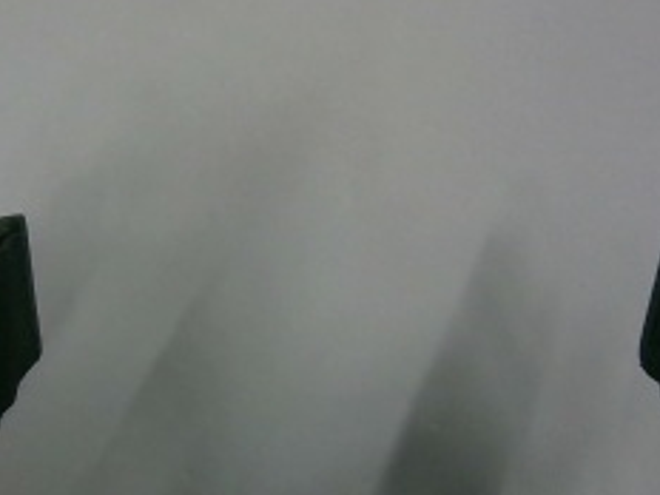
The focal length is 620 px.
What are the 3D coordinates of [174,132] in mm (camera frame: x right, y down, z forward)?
(-37, -27, 142)

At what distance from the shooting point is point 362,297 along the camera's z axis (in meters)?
0.135

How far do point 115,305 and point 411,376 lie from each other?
6.3cm

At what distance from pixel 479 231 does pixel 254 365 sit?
2.33 inches

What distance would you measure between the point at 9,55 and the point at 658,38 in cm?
17.1

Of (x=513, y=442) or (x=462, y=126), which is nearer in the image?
(x=513, y=442)

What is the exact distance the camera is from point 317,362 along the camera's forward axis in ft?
0.420

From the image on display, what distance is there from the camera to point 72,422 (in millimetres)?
117

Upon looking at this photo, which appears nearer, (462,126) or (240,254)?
(240,254)

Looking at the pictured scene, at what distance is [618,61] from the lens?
0.551ft

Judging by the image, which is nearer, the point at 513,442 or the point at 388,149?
the point at 513,442

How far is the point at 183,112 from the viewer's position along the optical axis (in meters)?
0.144

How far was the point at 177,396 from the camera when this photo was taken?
0.399 feet

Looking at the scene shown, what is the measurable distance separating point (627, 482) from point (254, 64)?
12.3cm

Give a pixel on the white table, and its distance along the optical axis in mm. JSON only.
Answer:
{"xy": [320, 49], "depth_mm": 156}

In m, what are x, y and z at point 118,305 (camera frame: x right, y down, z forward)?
(-0.044, 0.012, 0.126)

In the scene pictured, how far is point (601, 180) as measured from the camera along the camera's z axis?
0.504 ft

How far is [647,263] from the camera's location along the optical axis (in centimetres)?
14.7
